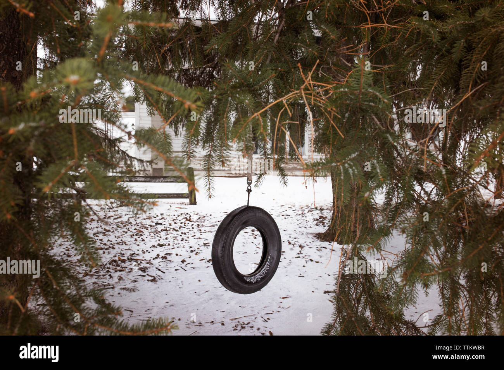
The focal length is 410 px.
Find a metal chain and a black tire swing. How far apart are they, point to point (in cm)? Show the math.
Metal chain: pixel (249, 177), depth ~ 296.5 cm
Black tire swing: pixel (228, 242), depth ~ 286.6 cm
Offset across the image ~ 48.2 cm
Depth offset = 296.5 - 286.6 = 9.9 cm
Total distance = sqrt(offset across the image**2 + depth offset**2) = sqrt(48.2**2 + 9.9**2) = 49.2 cm
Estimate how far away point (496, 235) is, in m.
1.789
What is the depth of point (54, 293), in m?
1.695
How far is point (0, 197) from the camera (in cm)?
142.2
